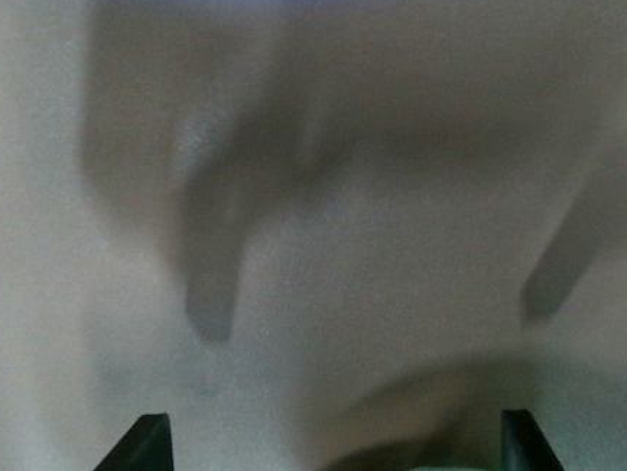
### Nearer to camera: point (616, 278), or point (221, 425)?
Point (616, 278).

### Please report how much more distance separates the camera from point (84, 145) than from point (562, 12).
Roughly 25 millimeters.

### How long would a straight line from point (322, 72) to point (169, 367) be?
Roughly 107 millimeters.

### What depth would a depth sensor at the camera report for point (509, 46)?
Roughly 114 millimeters.

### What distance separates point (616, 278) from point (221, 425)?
Roughly 136 millimeters.

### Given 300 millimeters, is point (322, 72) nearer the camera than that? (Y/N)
Y.

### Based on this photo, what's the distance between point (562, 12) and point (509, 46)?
Roughly 13 millimeters.

